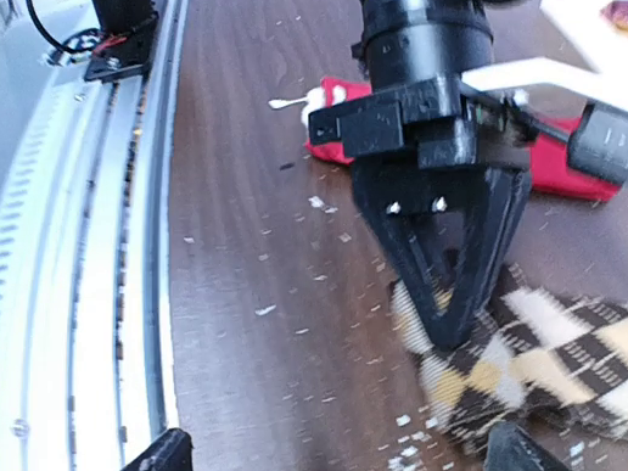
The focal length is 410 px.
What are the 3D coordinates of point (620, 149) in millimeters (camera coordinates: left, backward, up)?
(-96, -103, 27)

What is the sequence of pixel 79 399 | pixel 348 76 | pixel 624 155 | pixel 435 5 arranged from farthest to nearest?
pixel 348 76, pixel 79 399, pixel 435 5, pixel 624 155

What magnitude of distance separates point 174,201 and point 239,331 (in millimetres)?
98

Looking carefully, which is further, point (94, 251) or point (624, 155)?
point (94, 251)

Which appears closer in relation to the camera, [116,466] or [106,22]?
[116,466]

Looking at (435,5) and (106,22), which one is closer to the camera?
(435,5)

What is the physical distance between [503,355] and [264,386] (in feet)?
0.352

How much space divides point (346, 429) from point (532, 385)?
0.086 metres

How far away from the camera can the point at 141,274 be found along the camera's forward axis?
8.61 inches

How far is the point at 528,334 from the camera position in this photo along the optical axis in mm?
181

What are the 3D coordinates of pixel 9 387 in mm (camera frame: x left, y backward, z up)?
(167, -173, -82)

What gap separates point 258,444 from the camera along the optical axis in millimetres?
167

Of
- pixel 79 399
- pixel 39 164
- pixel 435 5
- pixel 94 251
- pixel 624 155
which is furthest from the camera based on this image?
pixel 39 164

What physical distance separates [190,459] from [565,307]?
0.664 ft

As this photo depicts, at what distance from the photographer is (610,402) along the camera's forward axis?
160 mm

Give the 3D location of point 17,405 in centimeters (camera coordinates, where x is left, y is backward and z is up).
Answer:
(15.8, -16.8, -9.0)

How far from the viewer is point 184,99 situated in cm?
31.2

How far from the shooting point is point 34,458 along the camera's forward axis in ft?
0.505

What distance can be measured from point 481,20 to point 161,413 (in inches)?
8.84

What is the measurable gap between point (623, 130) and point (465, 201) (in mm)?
63

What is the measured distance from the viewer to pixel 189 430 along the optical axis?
17.0cm

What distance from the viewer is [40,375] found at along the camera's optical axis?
0.180 metres

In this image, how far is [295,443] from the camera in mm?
168
